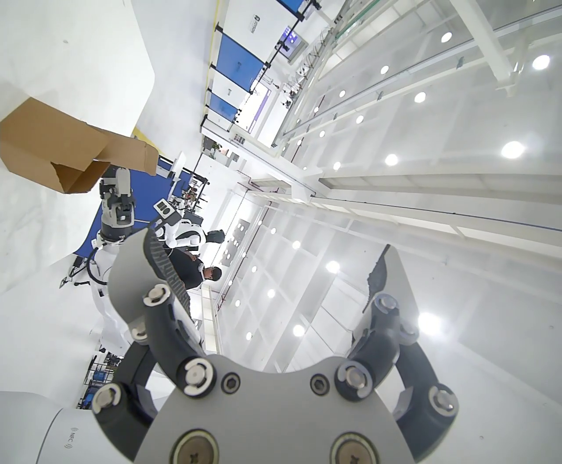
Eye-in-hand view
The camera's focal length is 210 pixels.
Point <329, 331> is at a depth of seventeen feet.
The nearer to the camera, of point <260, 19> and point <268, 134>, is point <260, 19>.
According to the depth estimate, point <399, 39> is fifteen feet from the camera.
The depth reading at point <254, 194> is twenty-eight feet.
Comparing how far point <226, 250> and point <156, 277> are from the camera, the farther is point <226, 250>.
